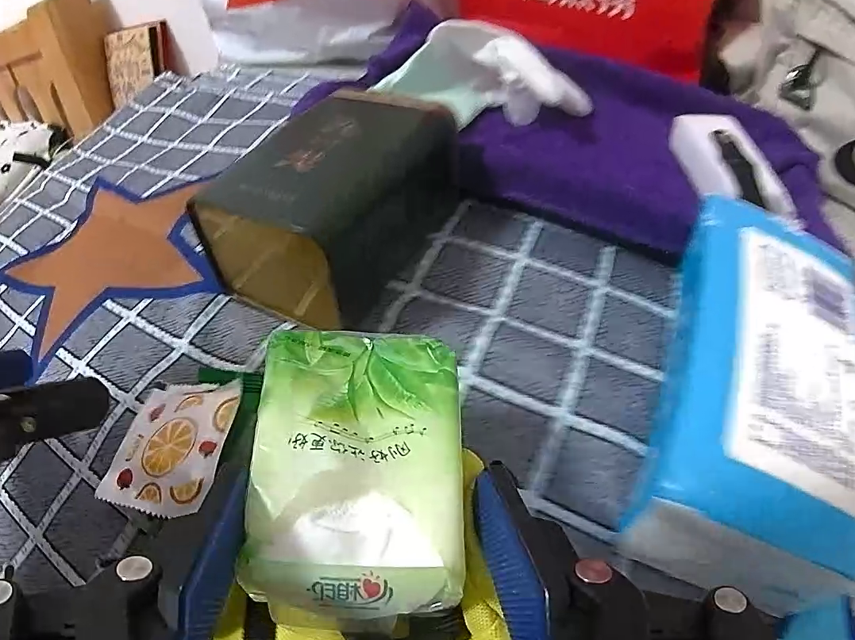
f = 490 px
From the image, the width of the green tissue pack located at column 356, row 481 is estimated at 4.6 centimetres.
